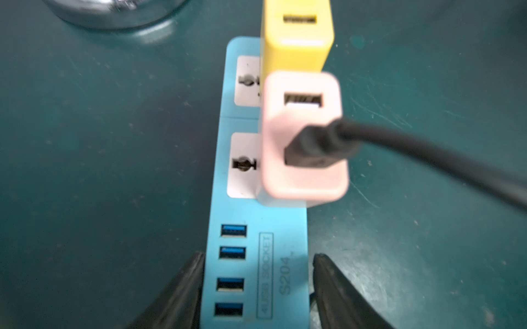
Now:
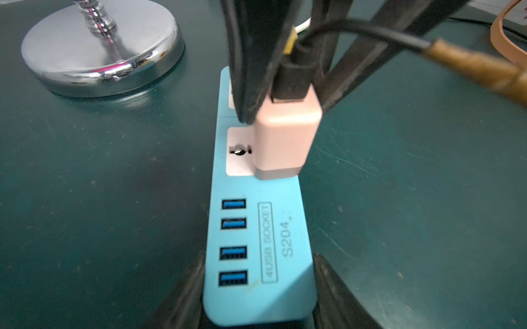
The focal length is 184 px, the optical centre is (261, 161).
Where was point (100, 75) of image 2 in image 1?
[112, 1]
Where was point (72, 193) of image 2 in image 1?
[113, 135]
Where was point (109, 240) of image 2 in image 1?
[157, 179]
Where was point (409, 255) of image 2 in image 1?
[427, 207]
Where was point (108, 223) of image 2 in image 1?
[152, 164]
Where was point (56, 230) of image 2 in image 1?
[107, 167]
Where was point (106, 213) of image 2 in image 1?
[149, 155]
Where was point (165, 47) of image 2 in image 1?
out of view
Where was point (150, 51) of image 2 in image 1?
out of view
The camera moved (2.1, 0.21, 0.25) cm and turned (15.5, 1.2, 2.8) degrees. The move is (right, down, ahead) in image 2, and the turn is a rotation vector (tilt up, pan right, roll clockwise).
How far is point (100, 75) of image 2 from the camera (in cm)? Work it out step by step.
In image 1: (112, 1)
Lens distortion: small, but non-square pixels can throw off triangulation
Estimated depth ≈ 16.2 cm
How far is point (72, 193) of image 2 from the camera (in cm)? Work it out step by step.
In image 1: (113, 135)
Lens distortion: small
Without the rotation = (113, 135) rotated by (-15.5, -1.2, -2.8) degrees = (106, 193)
Parallax in x = 106 − 72 = 34 px
Pixels from centre = 106 − 261 = -155 px
Depth = (focal length × move right − pixels from centre × move ahead) / parallax = (184 × 2.1 − (-155) × 0.25) / 34 = (386.4 − (-38.75)) / 34 = 425.15 / 34 = 12.5 cm
